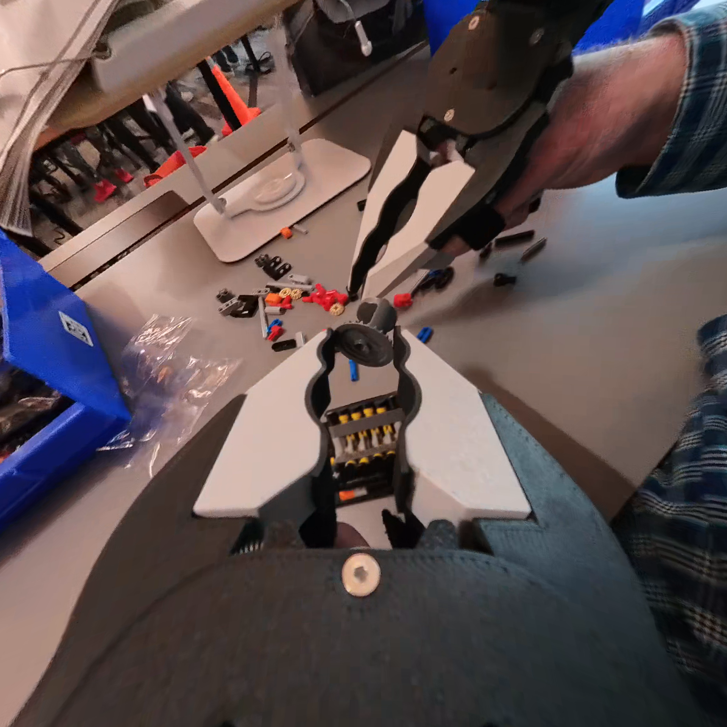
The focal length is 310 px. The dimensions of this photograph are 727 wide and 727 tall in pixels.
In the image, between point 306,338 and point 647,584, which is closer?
point 647,584

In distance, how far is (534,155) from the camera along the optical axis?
162 mm

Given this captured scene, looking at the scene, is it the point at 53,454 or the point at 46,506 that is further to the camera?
the point at 46,506

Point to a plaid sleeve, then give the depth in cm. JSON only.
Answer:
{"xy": [693, 125], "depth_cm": 15.7}

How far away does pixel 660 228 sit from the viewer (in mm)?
232

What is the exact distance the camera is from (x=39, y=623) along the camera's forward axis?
0.204m

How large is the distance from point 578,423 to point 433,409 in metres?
0.144

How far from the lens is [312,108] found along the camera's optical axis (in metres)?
0.534

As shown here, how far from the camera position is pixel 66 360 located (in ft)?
0.817

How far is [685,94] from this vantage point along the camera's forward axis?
0.150 metres

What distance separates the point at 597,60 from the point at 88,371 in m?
0.412

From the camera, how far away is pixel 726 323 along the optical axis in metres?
0.161

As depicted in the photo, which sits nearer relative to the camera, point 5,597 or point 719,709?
point 719,709

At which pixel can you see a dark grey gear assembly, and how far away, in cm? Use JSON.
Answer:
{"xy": [368, 348], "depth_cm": 13.8}

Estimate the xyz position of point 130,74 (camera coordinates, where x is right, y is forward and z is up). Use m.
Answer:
(-0.179, 0.234, 0.222)

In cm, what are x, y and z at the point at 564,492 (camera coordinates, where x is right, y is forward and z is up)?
(4.3, 6.6, -2.8)

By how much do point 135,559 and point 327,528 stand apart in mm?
140

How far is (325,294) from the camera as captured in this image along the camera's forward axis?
0.927ft

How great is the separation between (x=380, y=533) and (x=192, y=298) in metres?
0.314
